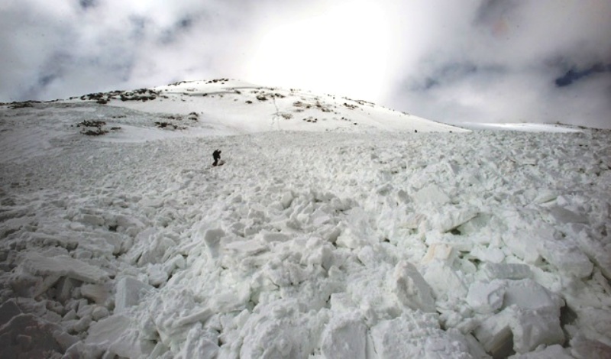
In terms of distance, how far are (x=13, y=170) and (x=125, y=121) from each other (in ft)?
43.4

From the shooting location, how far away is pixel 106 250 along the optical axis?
4641mm

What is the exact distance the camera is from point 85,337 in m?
3.17

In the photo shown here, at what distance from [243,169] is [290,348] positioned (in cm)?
827

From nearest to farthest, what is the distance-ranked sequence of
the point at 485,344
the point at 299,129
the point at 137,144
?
the point at 485,344 → the point at 137,144 → the point at 299,129

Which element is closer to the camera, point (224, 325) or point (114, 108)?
point (224, 325)

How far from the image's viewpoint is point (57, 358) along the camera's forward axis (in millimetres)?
2828

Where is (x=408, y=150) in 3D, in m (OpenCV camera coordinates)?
(3.31, -0.92, 8.36)

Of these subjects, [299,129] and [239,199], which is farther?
[299,129]

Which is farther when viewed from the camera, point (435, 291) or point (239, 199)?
point (239, 199)

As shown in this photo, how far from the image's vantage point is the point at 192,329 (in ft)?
10.1

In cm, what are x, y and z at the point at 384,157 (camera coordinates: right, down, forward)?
(247, -68, 811)

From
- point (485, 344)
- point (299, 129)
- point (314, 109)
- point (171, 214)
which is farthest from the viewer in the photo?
point (314, 109)

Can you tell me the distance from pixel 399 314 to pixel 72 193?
8980 millimetres

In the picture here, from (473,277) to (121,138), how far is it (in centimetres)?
2061

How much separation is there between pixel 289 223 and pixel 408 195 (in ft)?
8.21

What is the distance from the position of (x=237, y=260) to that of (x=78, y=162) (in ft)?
40.0

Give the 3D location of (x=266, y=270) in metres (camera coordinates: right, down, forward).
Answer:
(-0.53, 1.25, 3.57)

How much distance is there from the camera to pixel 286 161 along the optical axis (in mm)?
11586

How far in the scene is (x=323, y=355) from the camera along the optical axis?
2.56 metres

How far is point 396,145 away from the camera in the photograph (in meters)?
10.1

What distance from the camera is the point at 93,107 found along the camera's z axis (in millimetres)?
25609

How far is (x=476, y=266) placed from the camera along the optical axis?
343 cm
